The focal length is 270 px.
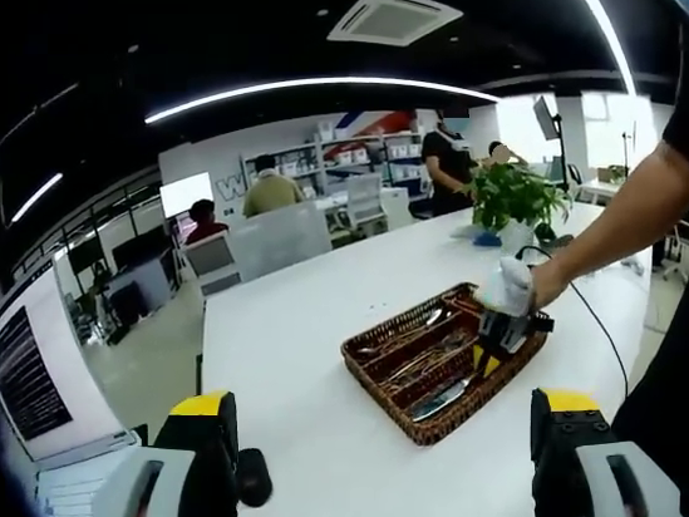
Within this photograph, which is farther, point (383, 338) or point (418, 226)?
point (418, 226)

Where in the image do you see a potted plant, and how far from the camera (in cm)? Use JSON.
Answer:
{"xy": [515, 197], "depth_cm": 70.9}

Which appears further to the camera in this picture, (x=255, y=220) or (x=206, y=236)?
(x=206, y=236)

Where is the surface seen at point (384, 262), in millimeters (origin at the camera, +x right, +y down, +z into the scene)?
(148, 16, 969)

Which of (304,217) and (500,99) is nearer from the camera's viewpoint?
(304,217)

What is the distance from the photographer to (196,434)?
0.068m

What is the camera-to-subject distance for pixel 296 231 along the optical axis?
126.0 cm

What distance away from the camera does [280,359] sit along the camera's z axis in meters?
0.551

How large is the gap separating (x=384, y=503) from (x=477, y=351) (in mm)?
279

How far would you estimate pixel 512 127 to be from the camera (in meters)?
4.345

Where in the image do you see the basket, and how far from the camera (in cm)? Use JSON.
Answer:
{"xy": [380, 373], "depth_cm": 43.4}

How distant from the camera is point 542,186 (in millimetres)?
631

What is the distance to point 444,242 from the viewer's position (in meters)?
1.046

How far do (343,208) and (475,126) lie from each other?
4669mm

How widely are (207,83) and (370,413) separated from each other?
4.400 meters

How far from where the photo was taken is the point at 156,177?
4.405 meters

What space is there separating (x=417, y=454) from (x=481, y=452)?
89mm

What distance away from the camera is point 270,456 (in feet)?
1.024

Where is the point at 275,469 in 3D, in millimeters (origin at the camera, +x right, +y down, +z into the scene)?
(-112, 303, 287)
